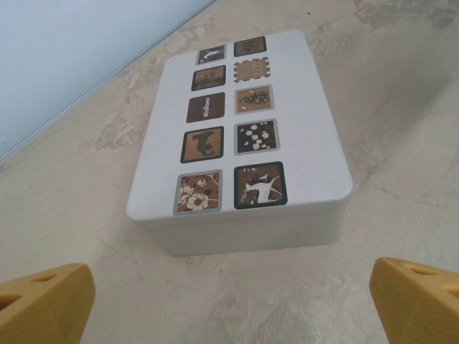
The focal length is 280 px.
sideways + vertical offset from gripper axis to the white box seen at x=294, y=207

right 1.9 inches / down 1.6 inches

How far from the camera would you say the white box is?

7.9 inches

